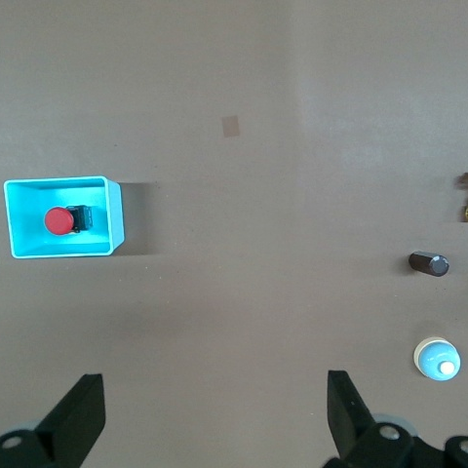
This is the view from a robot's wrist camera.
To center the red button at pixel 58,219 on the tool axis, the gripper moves 0.238 metres left and 0.057 metres up.
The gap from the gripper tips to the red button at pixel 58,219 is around 0.426 metres.
